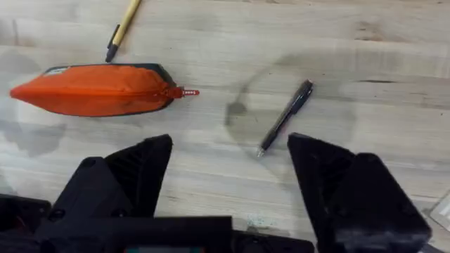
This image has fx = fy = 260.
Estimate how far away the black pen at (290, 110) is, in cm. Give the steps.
Real size ≈ 14.4 cm
Endpoints: (257, 155), (311, 82)
Size in the image = √((311 − 257)² + (155 − 82)²) = 91 px
Depth = focal length × real size ÷ size in the image = 260 × 14.4 ÷ 91 = 41.1 cm
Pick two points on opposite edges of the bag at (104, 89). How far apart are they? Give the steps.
Real size ≈ 8.1 cm
Endpoints: (104, 64), (104, 116)
Size in the image = 116 − 64 = 52 px
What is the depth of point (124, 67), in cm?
38.5
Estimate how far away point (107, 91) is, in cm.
35.9
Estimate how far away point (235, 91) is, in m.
0.414
